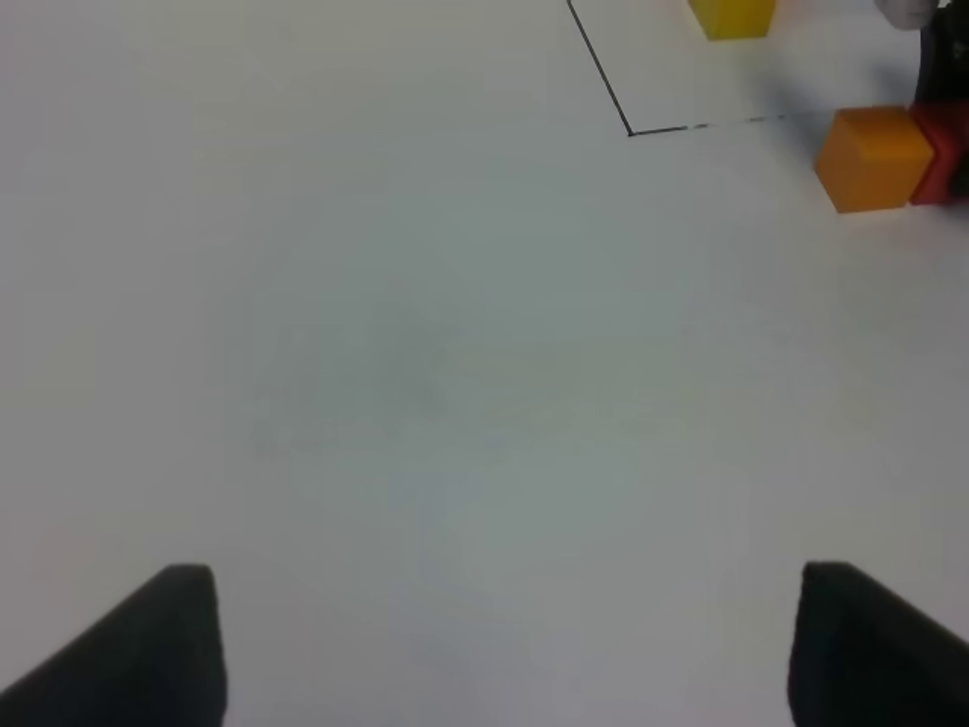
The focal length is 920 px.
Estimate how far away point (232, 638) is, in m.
0.36
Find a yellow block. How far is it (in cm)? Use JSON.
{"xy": [754, 23], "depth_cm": 57.7}
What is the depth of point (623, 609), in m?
0.36
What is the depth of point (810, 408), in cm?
41.9
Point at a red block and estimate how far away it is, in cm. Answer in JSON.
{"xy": [944, 121], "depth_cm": 47.6}
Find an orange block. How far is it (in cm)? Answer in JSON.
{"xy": [875, 155], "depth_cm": 46.3}
